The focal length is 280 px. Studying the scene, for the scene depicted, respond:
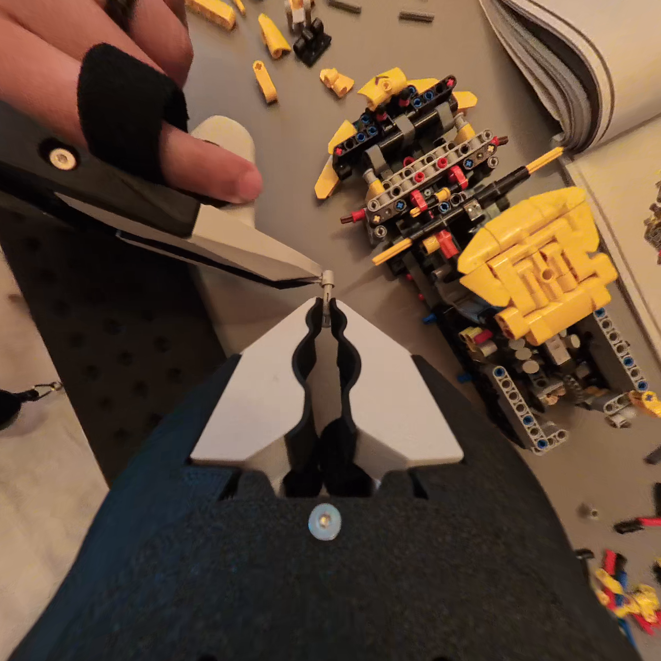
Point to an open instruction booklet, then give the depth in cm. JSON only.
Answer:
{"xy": [590, 64], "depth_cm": 15.4}

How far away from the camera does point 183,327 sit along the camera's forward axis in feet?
0.58

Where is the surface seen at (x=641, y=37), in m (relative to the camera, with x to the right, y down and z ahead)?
(0.172, -0.162, 0.154)

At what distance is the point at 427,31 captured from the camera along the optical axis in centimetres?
19.1

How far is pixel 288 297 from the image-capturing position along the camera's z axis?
7.66 inches

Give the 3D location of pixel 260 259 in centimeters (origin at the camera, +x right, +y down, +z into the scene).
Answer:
(-3.1, -3.1, 12.3)

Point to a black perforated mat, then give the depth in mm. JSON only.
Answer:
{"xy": [107, 322], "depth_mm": 173}

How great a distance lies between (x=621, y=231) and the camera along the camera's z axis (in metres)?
0.19

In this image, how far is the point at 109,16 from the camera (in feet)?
0.30

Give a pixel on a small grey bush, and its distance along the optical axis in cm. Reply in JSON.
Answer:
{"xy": [328, 277], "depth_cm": 15.2}

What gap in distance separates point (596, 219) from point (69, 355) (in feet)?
1.18

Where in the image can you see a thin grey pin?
(326,302)

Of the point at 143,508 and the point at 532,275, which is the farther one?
the point at 532,275

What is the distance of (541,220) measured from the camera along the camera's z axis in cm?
13.0

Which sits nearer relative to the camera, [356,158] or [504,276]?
[504,276]

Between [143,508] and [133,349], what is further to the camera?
[133,349]

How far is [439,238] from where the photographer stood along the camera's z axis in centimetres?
16.2

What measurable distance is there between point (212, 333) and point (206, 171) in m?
0.11

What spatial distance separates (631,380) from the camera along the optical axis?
155 millimetres

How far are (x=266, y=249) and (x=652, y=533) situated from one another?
328mm
